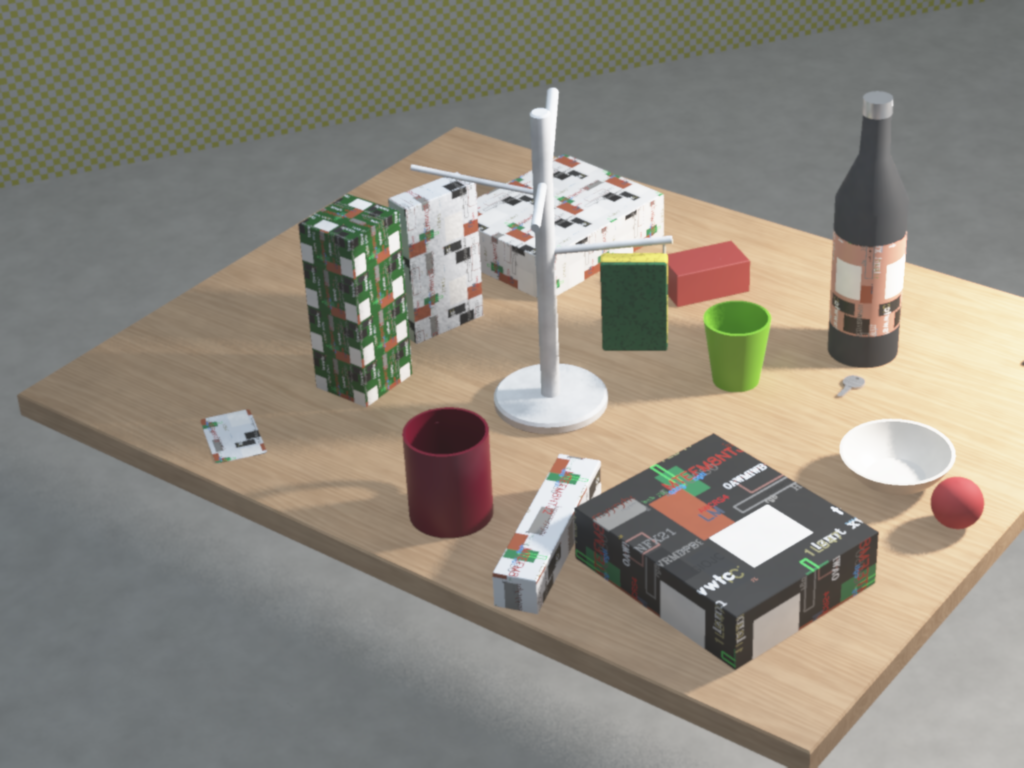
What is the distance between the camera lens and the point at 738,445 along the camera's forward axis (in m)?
2.094

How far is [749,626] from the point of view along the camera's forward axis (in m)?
1.792

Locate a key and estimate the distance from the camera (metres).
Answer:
(851, 384), 2.173 metres

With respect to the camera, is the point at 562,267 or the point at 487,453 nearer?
the point at 487,453

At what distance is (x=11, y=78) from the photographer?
4.323 m

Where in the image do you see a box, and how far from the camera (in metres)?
[440, 256], 2.248 metres

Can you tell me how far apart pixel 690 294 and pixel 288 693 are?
41.50 inches

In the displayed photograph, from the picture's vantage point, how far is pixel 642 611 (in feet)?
6.168

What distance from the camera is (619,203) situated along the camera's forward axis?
241.8cm

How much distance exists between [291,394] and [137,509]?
1306mm

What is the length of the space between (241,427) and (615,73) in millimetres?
2804

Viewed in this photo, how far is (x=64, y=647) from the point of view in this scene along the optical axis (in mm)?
3147

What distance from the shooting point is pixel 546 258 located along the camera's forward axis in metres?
2.064

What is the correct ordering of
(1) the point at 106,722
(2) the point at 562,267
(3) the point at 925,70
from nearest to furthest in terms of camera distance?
(2) the point at 562,267 < (1) the point at 106,722 < (3) the point at 925,70

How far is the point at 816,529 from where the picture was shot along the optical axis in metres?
1.872

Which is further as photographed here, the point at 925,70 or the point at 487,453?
the point at 925,70

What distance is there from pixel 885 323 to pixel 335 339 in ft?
1.913

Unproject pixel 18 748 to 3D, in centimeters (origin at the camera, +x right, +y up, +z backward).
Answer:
(-71.3, -52.7, -296.2)

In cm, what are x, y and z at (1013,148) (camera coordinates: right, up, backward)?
(107.6, 50.5, -439.9)
